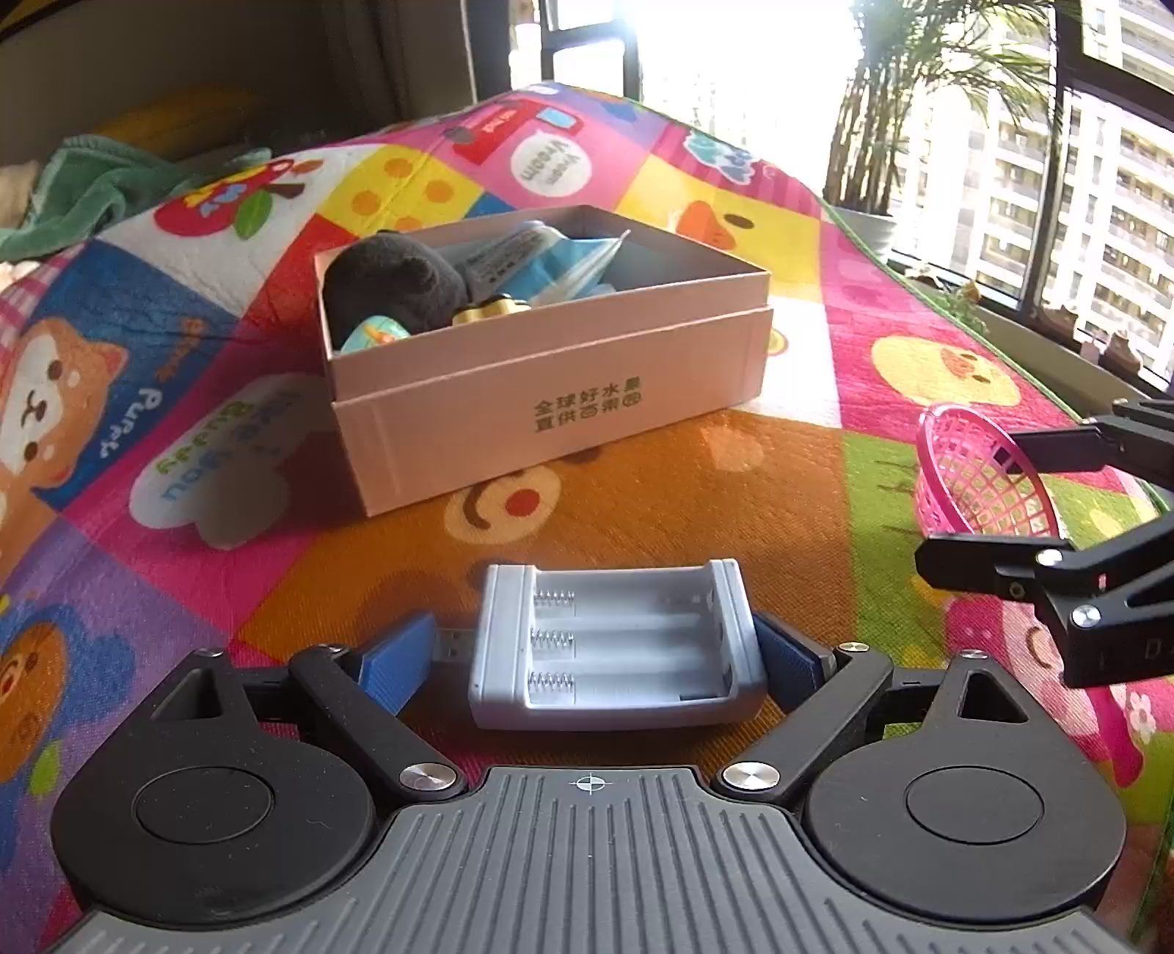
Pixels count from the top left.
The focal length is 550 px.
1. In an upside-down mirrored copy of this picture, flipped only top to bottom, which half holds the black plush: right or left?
Left
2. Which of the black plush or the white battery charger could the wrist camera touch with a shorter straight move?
The white battery charger
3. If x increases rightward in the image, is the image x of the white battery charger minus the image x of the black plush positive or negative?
Positive
